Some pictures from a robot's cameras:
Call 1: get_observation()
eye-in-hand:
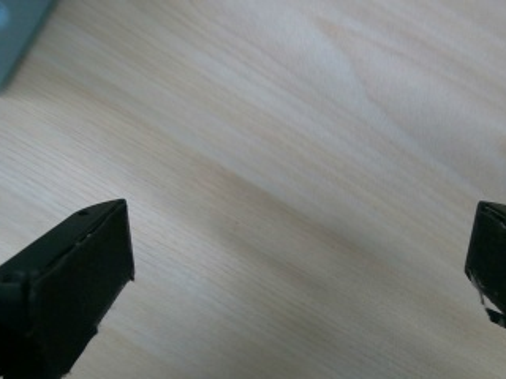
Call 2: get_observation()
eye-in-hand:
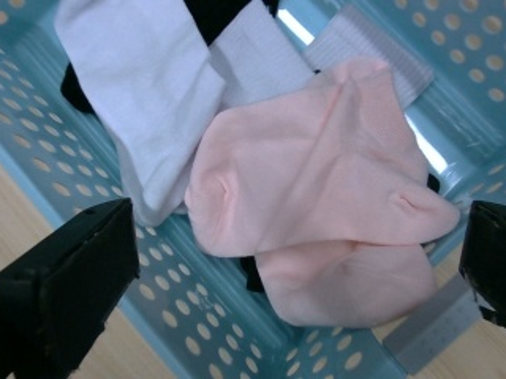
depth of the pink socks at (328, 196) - 18 cm
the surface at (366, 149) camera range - 18 cm
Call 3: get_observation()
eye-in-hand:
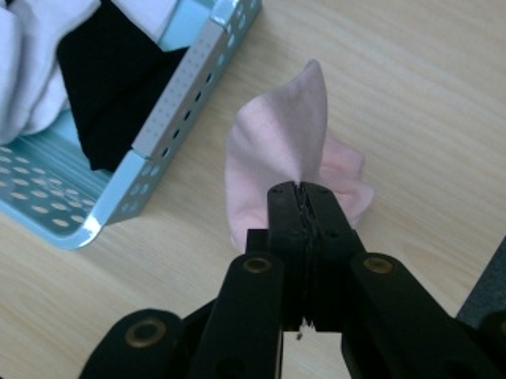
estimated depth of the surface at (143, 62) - 25 cm
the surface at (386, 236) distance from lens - 25 cm
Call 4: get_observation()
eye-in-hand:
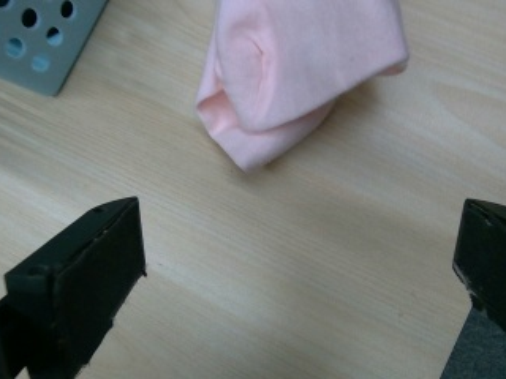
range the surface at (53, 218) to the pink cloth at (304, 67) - 16 cm
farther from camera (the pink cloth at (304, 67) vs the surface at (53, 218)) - the surface at (53, 218)
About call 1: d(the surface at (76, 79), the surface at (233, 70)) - 6 cm
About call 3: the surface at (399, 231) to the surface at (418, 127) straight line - 8 cm
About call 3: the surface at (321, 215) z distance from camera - 9 cm
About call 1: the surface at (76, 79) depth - 14 cm
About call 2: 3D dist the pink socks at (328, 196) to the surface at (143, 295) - 10 cm
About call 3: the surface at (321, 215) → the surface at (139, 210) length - 20 cm
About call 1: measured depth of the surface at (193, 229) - 14 cm
